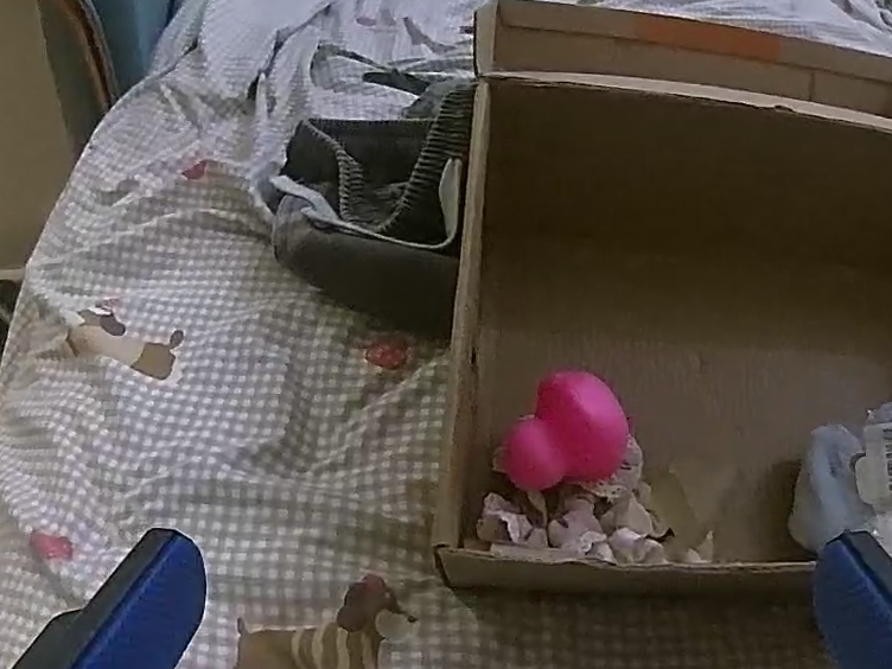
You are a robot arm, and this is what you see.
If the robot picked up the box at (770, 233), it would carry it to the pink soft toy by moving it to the left in the frame.
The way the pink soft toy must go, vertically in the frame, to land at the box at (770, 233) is up.
